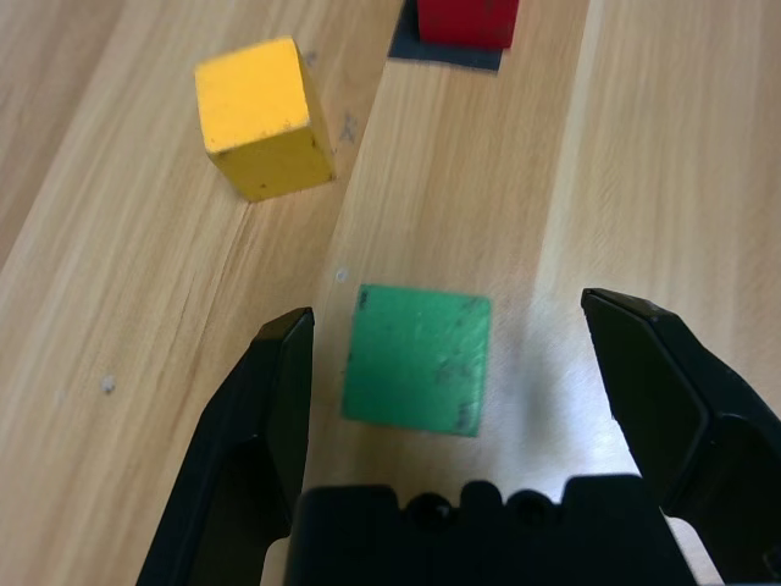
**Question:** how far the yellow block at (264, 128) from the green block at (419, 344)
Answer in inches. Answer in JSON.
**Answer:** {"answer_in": 3.6}

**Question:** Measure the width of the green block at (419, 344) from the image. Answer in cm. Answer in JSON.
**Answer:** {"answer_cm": 4.8}

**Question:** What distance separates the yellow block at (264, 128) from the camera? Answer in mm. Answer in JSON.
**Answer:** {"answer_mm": 162}

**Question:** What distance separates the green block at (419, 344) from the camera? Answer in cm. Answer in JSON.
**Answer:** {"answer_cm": 17.3}

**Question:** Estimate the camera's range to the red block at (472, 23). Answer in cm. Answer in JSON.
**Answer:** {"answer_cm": 19.7}

